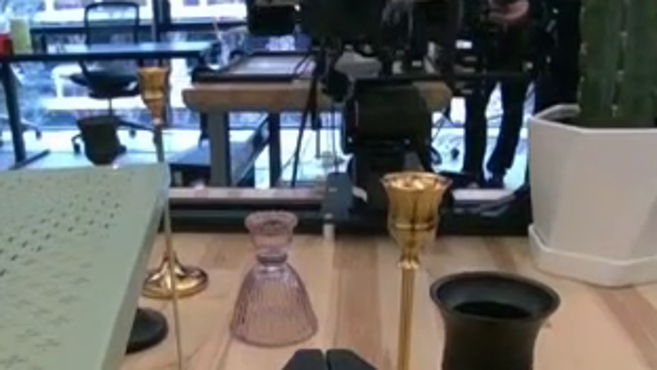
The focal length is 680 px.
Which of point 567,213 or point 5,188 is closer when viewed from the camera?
point 5,188

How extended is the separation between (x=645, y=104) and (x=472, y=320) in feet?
1.72

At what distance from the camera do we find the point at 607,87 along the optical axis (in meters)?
0.64

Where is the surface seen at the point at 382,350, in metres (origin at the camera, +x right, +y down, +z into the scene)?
(0.040, 0.127, 0.519)

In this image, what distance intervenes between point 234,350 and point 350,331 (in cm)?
9.7

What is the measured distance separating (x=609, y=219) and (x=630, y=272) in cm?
5.4

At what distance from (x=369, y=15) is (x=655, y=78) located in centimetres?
26.2

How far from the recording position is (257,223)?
534 mm

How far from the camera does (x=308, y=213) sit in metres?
0.80

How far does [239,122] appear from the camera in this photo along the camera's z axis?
7.635 ft

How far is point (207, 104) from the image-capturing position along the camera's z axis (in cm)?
206.1

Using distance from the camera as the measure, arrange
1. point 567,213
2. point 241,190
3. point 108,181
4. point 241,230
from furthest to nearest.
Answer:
point 241,190
point 241,230
point 567,213
point 108,181

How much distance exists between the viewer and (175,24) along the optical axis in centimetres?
459.6

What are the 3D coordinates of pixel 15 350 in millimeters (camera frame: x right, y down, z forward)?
(-100, 52, 205)

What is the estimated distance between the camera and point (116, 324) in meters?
0.22

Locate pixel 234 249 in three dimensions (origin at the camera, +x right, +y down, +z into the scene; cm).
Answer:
(-10.4, 7.1, 73.9)

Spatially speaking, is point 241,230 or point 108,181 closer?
point 108,181

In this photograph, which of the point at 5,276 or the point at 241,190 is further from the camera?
the point at 241,190

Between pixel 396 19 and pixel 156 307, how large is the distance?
32.0cm

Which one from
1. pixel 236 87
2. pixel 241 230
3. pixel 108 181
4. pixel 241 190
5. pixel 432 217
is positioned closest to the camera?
pixel 432 217

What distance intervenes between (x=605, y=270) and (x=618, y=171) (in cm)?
9.2

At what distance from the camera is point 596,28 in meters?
0.64

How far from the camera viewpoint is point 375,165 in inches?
30.52
